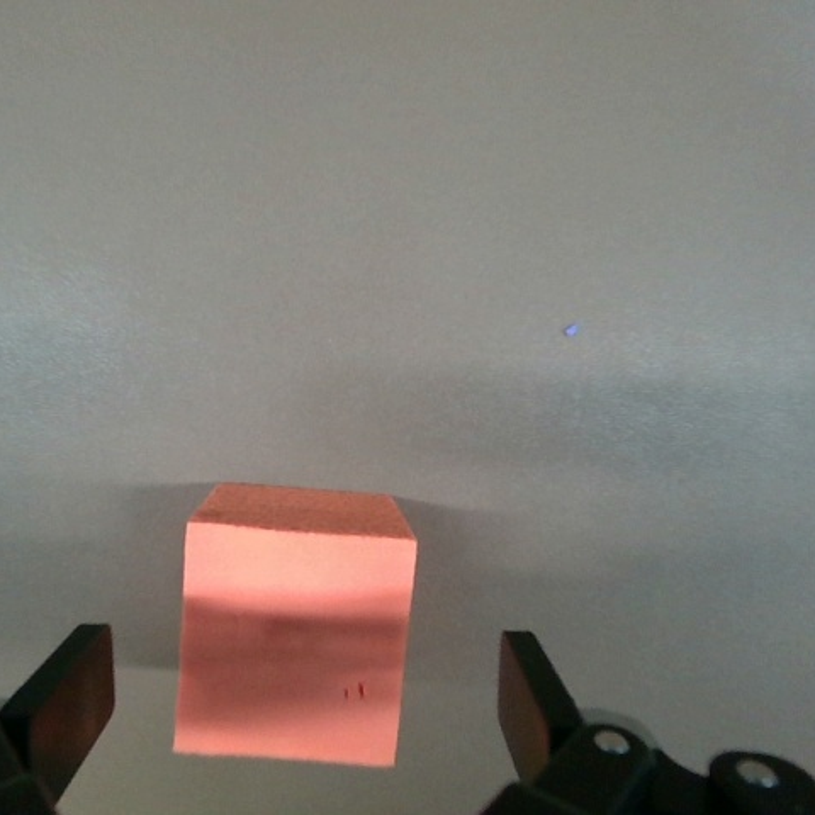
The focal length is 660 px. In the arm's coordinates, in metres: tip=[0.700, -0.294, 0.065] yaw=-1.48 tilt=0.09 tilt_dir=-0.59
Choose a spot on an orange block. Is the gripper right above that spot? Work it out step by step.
Orange block: at (299, 576)
Where the gripper would land: (307, 650)
Gap right in the picture: about -0.001 m
Gap up in the picture: about 0.020 m
Picture right, in the arm's axes = (cos(yaw), sin(yaw)) = (cos(-1.48), sin(-1.48)) = (0.091, -0.996)
Picture up, in the arm's axes = (-sin(yaw), cos(yaw)) = (0.996, 0.091)
Move = gap right * picture right + gap up * picture up = -0.001 * (0.091, -0.996) + 0.020 * (0.996, 0.091) = (0.020, 0.003) m
New position = tip + move = (0.700, -0.294) + (0.020, 0.003) = (0.720, -0.291) m
Distance to move = sqrt(0.020^2 + 0.003^2) = 0.02022 m
Lined up (within 0.02 m)? 0.02022 >= 0.02, so no
